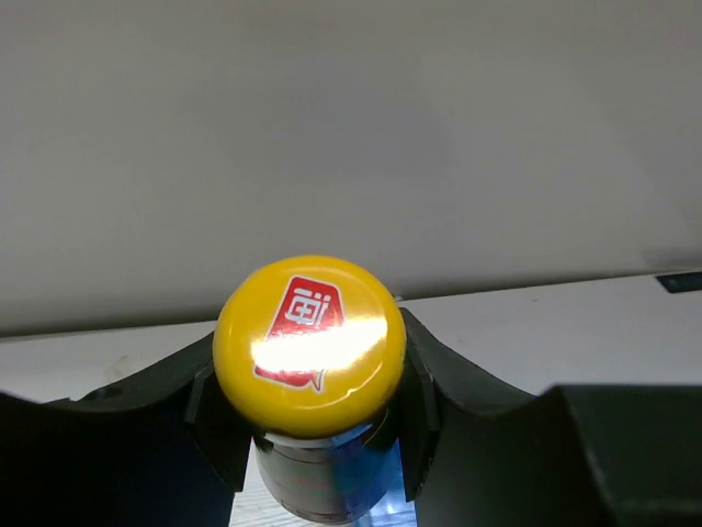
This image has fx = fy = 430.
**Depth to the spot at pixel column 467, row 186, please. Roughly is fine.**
43 centimetres

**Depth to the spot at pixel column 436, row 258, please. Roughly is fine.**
51 centimetres

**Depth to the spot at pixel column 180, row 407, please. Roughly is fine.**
7 centimetres

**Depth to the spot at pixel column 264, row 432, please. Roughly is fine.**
8 centimetres

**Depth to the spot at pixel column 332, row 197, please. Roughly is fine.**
41 centimetres

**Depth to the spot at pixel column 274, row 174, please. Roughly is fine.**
38 centimetres

